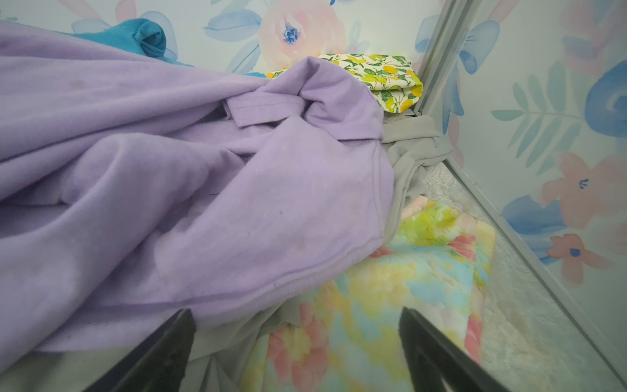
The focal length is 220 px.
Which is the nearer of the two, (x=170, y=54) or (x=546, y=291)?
(x=546, y=291)

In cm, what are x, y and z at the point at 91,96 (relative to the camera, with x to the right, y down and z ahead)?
(-11.4, -5.2, 12.1)

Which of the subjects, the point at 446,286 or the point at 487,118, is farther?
the point at 487,118

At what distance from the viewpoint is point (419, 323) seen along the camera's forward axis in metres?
0.072

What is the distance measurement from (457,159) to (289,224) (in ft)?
1.226

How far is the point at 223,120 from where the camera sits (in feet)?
0.555

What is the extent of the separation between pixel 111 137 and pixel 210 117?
0.085 metres

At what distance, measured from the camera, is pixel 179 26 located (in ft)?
1.098

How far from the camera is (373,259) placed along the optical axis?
0.179m

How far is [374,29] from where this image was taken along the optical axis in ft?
1.184

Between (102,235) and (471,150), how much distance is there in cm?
44.1

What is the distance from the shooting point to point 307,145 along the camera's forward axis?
0.157 m

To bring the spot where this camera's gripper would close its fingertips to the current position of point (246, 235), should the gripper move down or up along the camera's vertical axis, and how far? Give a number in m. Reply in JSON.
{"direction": "up", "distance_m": 0.031}

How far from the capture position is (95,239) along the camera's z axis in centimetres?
7.9

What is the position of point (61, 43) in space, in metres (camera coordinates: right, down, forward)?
(-0.156, -0.095, 0.145)

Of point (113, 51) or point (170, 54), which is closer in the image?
point (113, 51)

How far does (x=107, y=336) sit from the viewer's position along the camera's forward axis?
0.090 meters

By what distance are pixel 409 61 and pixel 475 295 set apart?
38.2 centimetres

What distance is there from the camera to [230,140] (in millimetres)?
156

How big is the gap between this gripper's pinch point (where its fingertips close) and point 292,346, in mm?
64

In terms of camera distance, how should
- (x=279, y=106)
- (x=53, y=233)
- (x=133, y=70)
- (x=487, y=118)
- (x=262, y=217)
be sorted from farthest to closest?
(x=487, y=118) → (x=279, y=106) → (x=133, y=70) → (x=262, y=217) → (x=53, y=233)

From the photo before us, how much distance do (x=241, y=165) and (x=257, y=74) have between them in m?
0.261

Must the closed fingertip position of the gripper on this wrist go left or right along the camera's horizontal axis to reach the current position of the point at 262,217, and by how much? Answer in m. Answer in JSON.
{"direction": "left", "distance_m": 0.018}

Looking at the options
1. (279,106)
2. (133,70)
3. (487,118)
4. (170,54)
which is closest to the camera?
(133,70)

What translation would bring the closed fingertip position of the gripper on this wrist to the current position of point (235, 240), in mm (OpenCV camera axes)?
(-31, -29, 18)

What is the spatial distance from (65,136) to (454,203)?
320 millimetres

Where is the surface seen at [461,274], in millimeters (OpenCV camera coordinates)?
(120, 54, 159)
